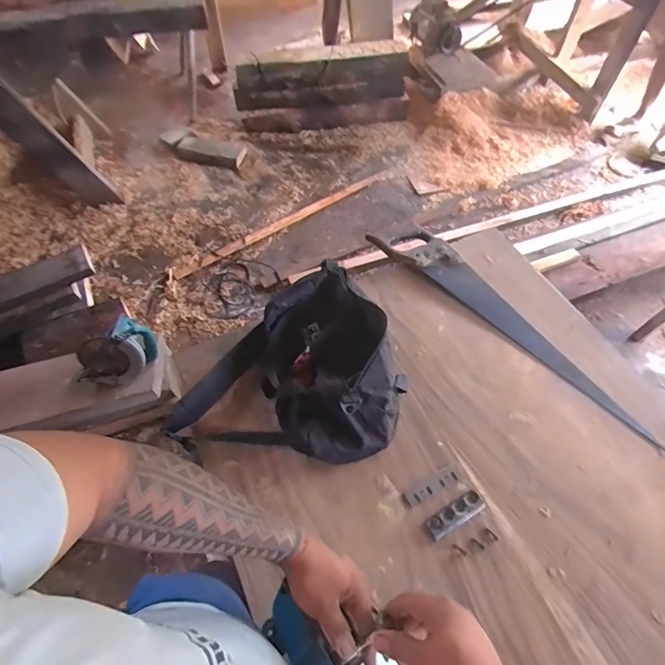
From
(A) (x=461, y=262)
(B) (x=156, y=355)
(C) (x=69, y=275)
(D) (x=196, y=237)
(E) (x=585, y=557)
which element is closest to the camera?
(E) (x=585, y=557)

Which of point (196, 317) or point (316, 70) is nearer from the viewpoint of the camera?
point (196, 317)

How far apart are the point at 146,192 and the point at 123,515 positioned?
200.6cm

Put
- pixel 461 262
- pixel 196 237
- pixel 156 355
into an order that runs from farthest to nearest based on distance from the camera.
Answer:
pixel 196 237
pixel 156 355
pixel 461 262

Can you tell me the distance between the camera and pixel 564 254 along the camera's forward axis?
1748 millimetres

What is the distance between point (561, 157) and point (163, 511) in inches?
109.26

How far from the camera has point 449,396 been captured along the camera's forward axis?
32.77 inches

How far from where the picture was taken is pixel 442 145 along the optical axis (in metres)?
2.32

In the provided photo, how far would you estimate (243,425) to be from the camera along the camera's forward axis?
32.19 inches

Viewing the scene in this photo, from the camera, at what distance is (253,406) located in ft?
2.71

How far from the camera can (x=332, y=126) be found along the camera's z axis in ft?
8.58

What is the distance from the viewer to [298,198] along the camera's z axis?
2.21m

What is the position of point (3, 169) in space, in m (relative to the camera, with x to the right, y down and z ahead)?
(-1.659, -0.821, 2.107)

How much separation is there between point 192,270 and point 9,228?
884 millimetres

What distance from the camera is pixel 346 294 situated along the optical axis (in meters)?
0.85

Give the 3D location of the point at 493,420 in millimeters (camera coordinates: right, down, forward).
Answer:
(307, 168, 797)

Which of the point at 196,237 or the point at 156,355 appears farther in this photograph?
the point at 196,237

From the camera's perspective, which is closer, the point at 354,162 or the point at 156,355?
the point at 156,355

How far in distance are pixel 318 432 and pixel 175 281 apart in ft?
4.50

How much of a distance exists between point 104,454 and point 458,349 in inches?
26.89

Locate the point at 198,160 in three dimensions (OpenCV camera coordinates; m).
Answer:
(-0.674, -0.860, 2.093)

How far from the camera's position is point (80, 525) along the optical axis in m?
0.39

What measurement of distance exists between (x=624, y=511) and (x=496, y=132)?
7.634 ft
